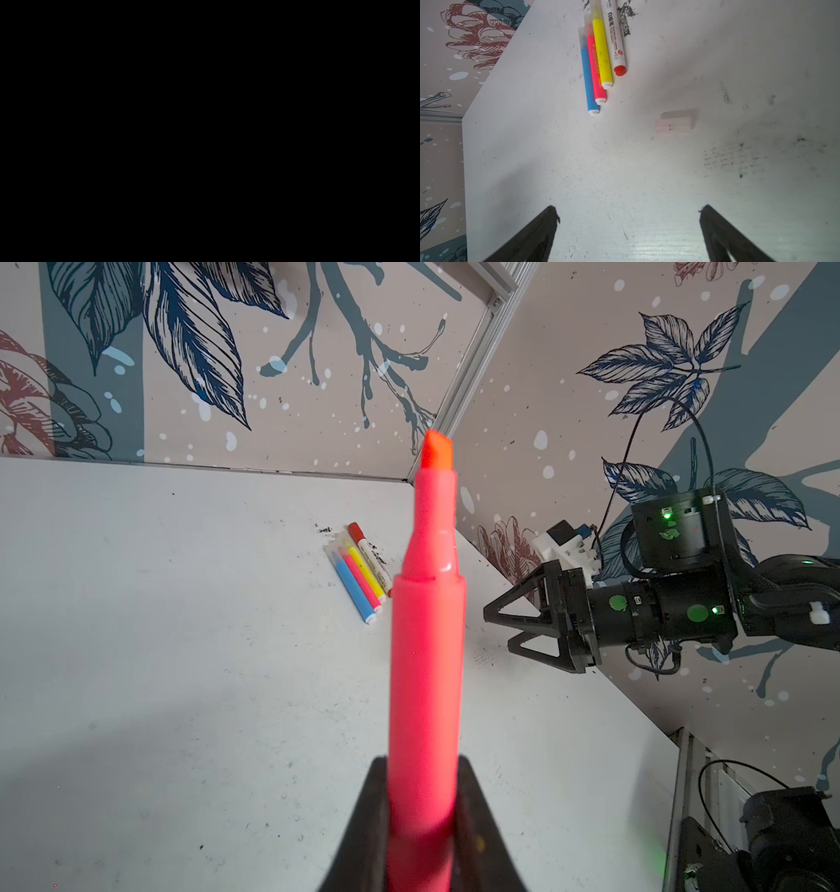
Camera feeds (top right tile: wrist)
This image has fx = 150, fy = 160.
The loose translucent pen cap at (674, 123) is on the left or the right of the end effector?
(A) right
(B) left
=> (A)
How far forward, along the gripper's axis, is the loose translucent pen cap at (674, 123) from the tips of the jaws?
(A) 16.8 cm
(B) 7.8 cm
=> (B)
